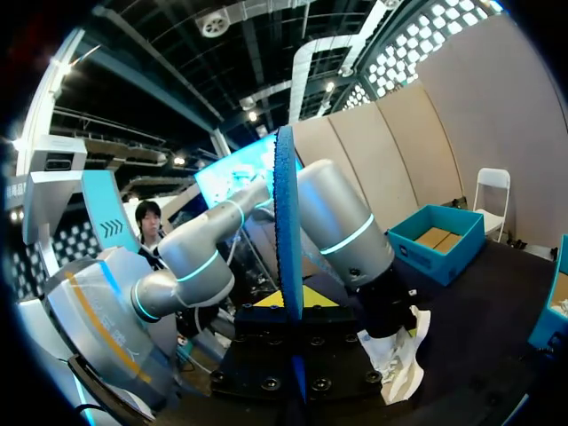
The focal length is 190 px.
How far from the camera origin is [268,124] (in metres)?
5.871

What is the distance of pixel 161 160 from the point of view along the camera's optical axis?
442.3 centimetres

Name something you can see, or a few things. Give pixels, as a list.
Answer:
- insole (287,249)

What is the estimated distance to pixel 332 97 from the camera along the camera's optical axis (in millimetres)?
5362

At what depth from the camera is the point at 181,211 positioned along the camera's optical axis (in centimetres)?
220.6

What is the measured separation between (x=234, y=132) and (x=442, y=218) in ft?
21.164

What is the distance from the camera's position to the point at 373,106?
83.66 inches

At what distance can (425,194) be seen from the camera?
2.305 meters

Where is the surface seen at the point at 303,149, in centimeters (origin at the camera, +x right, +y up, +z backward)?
(6.9, 75.7, -196.3)

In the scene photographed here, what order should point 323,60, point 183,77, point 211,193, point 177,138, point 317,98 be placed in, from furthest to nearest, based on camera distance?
1. point 317,98
2. point 177,138
3. point 323,60
4. point 183,77
5. point 211,193

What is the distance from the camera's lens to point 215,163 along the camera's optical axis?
1.724 m

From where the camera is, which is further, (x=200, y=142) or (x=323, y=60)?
(x=200, y=142)

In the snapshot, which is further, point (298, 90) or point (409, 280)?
point (298, 90)

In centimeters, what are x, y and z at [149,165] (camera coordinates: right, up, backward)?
(-448.5, 160.8, -422.4)

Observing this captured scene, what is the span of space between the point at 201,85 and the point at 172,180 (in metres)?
3.472

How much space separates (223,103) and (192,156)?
1999 mm

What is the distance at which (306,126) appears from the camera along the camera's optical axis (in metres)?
1.986

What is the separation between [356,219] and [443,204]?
2.927 meters
